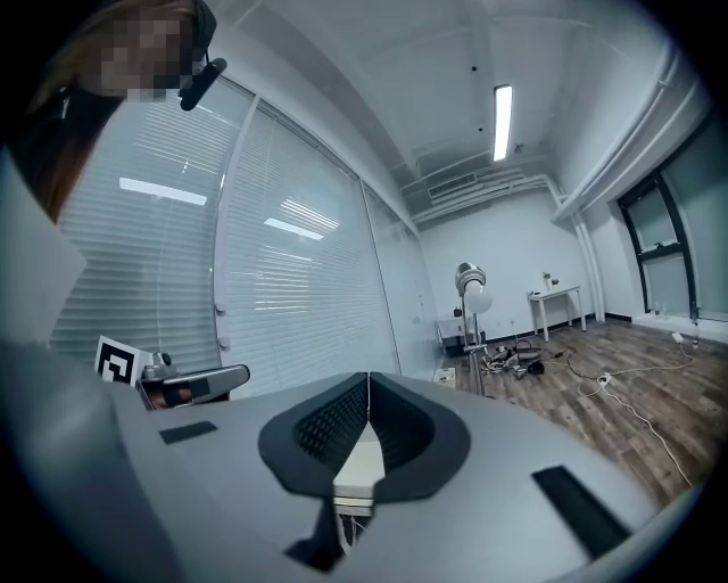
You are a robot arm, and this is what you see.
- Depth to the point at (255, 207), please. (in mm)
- 575 millimeters.
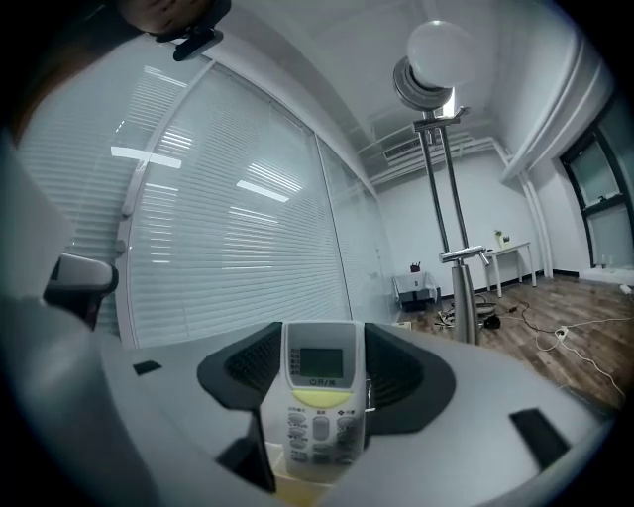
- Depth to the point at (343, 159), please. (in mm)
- 1764 millimeters.
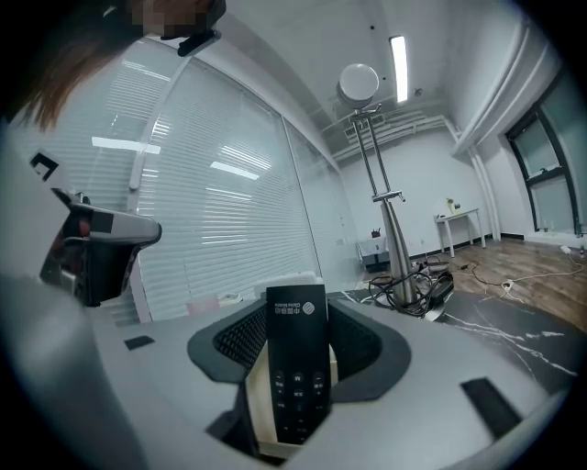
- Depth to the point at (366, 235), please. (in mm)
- 3058 millimeters.
